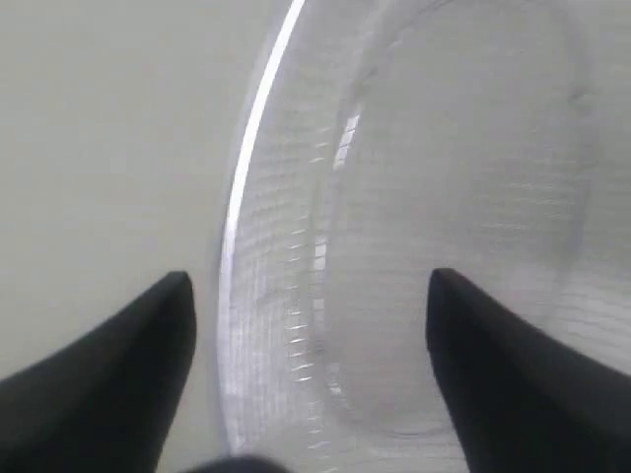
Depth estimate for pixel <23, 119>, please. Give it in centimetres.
Pixel <23, 119> sits about 19.8 centimetres away.
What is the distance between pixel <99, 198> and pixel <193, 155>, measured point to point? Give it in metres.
Close to 0.043 metres.
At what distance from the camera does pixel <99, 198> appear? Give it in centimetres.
About 20.6 centimetres.
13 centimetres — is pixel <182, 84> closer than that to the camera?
Nope.
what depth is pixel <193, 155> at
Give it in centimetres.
The camera is 20.9 centimetres from pixel <193, 155>.
